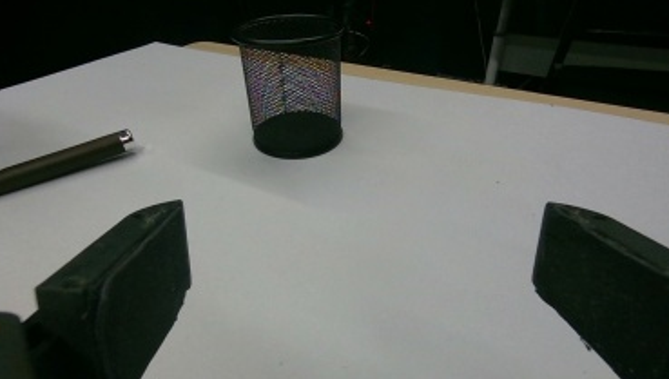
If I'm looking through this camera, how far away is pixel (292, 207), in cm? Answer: The camera is separated from pixel (292, 207) by 28.3 centimeters.
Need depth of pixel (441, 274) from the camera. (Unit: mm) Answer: From the viewpoint of this photo, pixel (441, 274) is 229 millimeters away.
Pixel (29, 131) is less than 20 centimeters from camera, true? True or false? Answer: False.
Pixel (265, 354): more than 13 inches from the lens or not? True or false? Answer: False.
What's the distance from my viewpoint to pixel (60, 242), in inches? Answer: Relative to the camera, pixel (60, 242) sits at a depth of 10.1 inches.
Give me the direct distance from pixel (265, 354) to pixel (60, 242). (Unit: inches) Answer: Going straight from pixel (265, 354) to pixel (60, 242) covers 6.7 inches.
